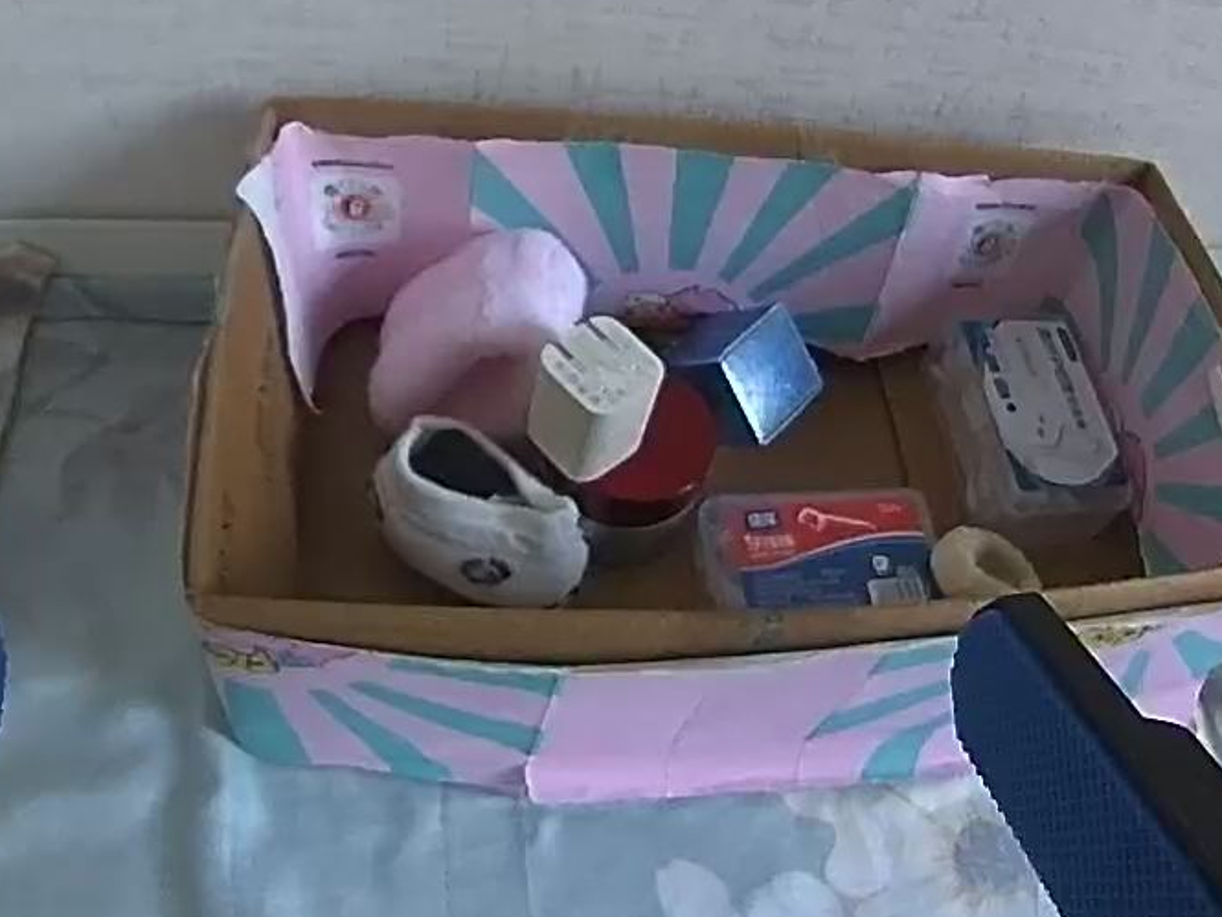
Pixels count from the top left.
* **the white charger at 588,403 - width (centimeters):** 3.6
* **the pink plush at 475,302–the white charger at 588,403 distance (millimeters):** 48
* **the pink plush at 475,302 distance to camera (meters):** 0.347
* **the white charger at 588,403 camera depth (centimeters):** 33.0
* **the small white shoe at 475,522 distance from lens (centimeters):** 32.4
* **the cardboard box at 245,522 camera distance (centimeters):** 29.6
